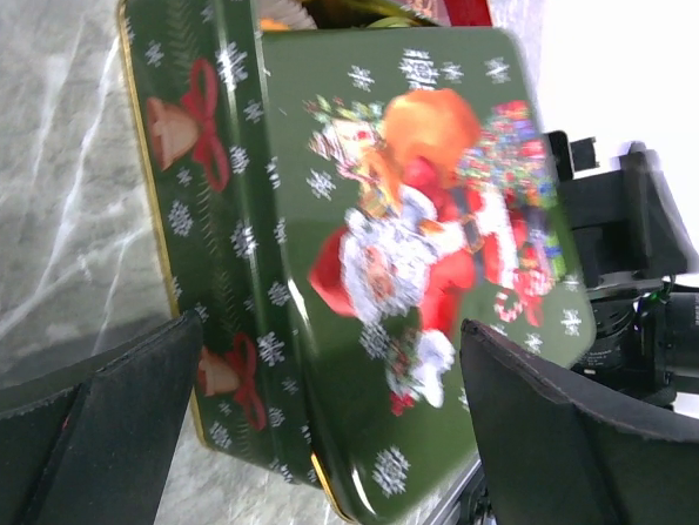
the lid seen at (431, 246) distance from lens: 17.7cm
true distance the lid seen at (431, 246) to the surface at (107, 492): 12.9cm
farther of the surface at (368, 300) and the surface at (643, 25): the surface at (643, 25)
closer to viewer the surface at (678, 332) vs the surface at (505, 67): the surface at (505, 67)
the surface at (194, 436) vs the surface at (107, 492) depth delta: 8.4cm
